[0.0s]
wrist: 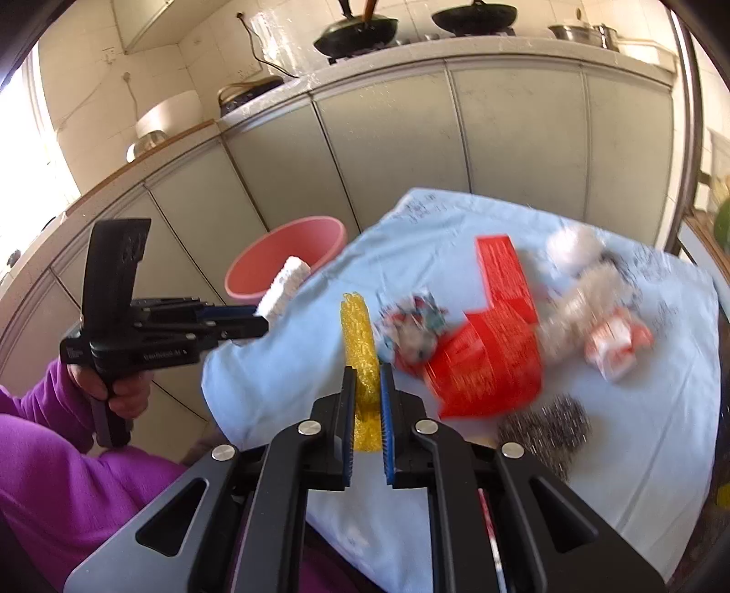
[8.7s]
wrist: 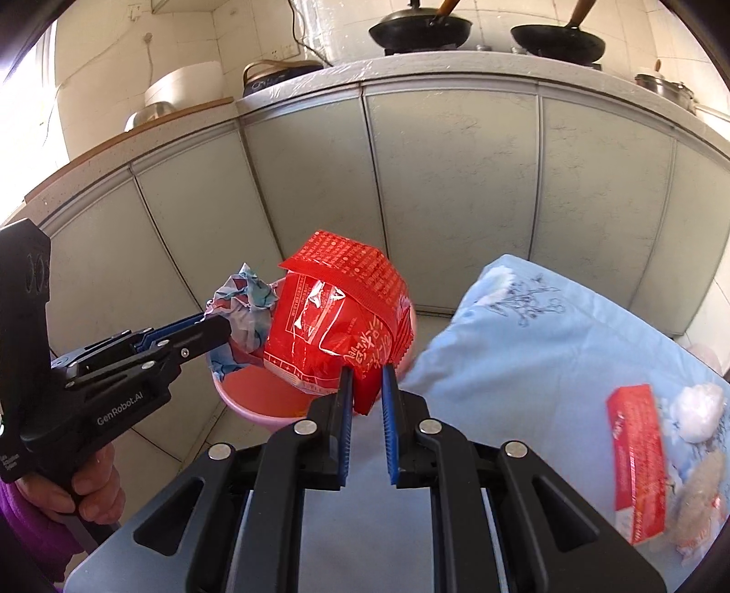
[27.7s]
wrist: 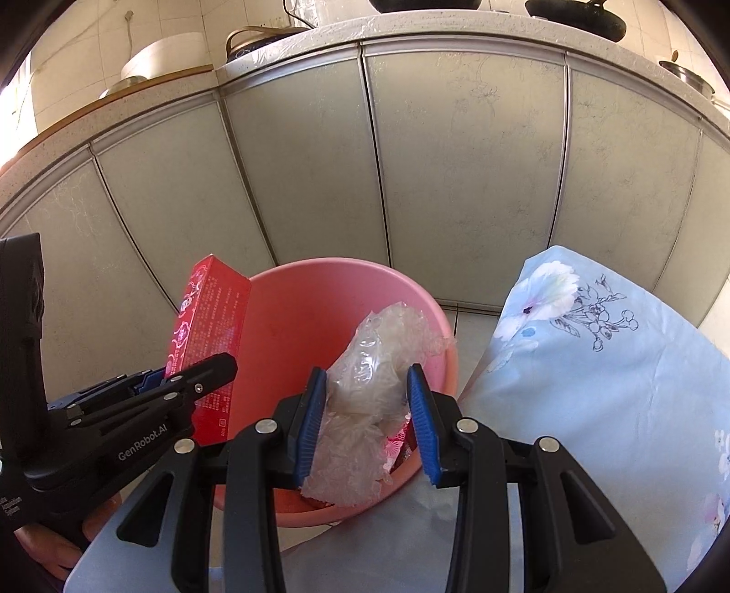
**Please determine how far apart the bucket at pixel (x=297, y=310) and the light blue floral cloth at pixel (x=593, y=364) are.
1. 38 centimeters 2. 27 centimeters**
2

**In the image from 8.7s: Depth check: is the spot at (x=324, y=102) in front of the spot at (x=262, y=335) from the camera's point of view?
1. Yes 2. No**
2

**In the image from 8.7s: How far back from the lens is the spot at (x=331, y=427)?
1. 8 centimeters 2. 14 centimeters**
1

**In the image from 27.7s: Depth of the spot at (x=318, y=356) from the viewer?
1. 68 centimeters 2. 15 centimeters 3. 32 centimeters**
3

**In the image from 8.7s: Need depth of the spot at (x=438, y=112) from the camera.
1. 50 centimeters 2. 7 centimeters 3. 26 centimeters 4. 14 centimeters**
1

